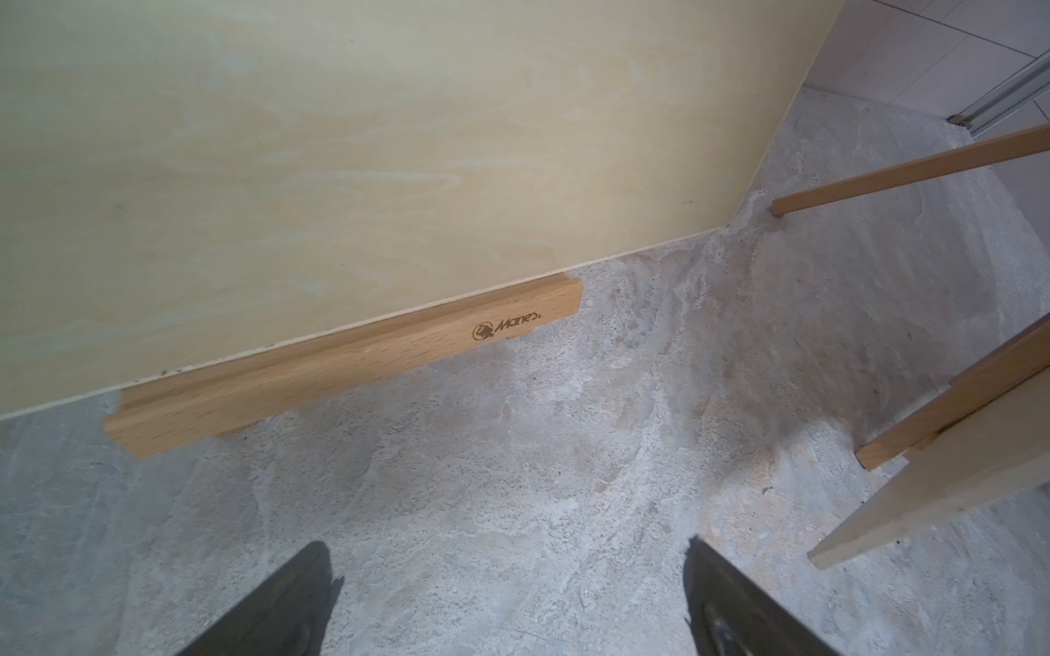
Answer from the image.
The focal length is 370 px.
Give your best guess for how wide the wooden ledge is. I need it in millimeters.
Around 23 millimetres

